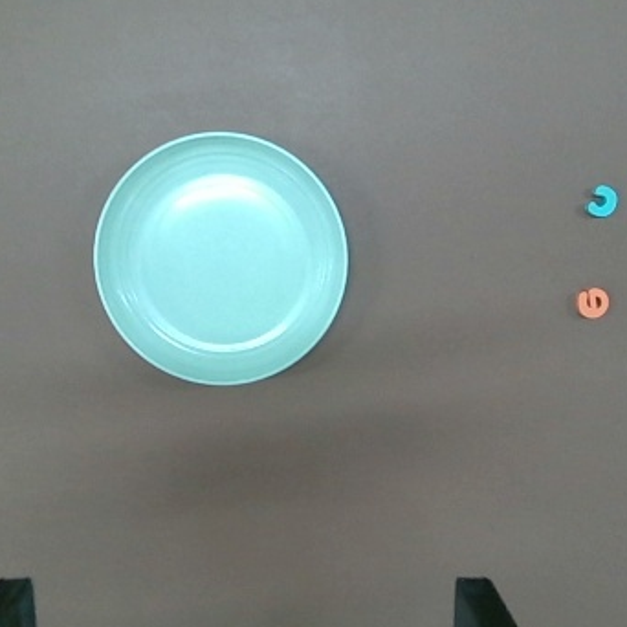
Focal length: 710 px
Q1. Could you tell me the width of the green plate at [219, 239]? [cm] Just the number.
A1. 19.7

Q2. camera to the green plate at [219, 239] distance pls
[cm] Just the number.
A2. 57.1

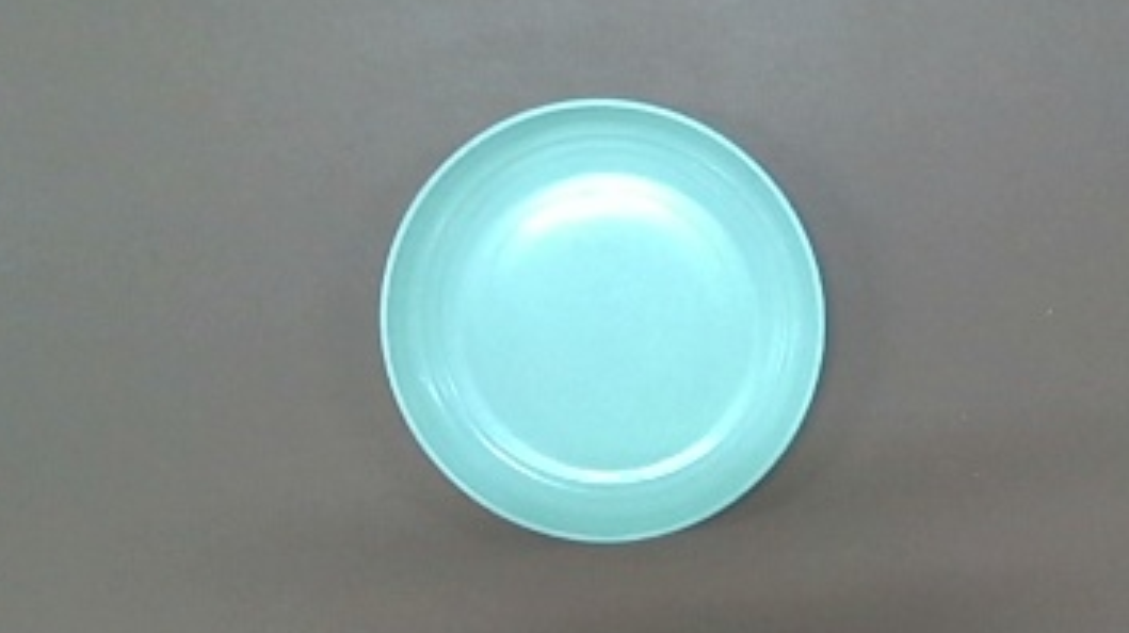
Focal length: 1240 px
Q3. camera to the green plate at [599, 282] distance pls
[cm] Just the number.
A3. 56.9

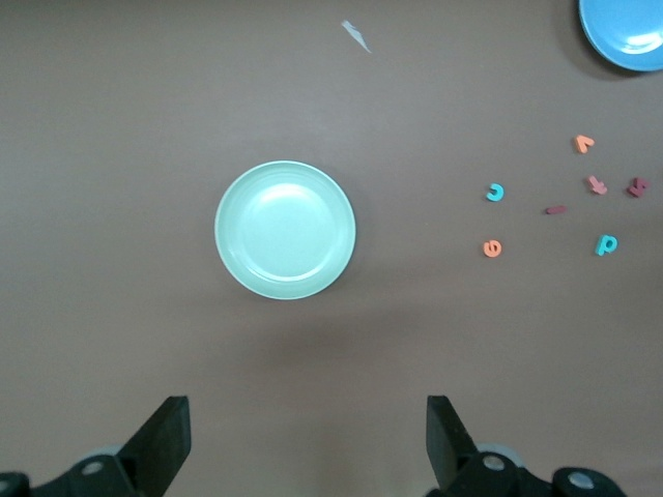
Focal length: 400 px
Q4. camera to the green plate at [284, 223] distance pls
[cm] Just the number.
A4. 58.7

